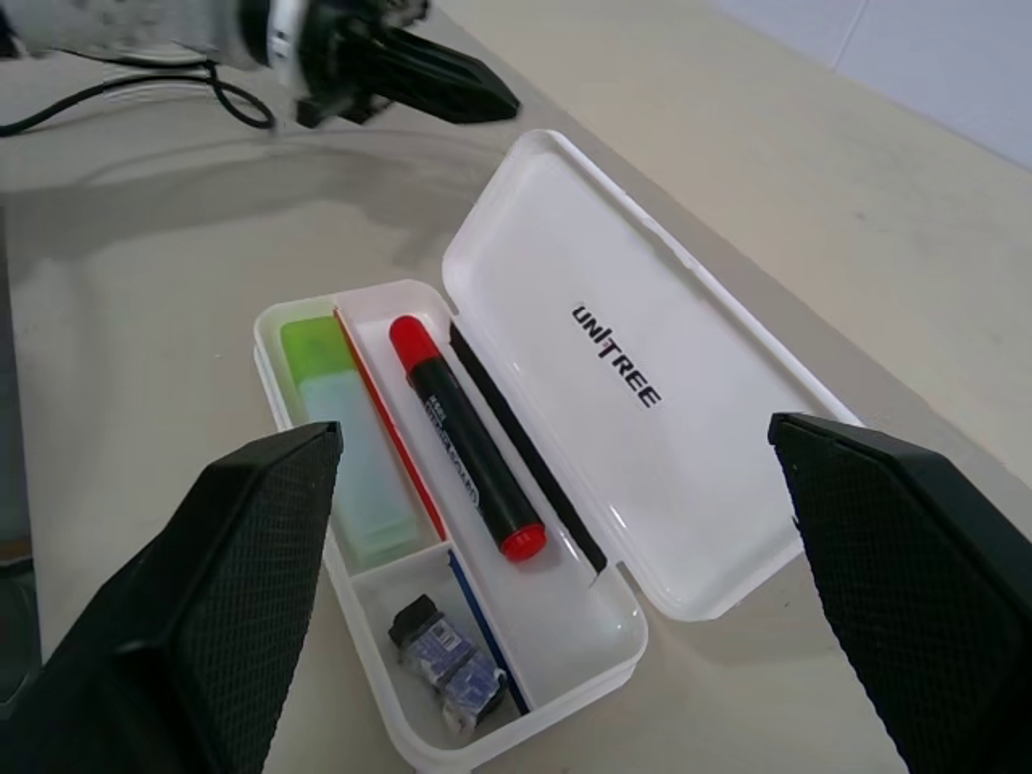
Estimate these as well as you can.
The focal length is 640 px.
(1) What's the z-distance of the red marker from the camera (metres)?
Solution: 0.255 m
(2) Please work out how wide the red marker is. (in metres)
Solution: 0.018 m
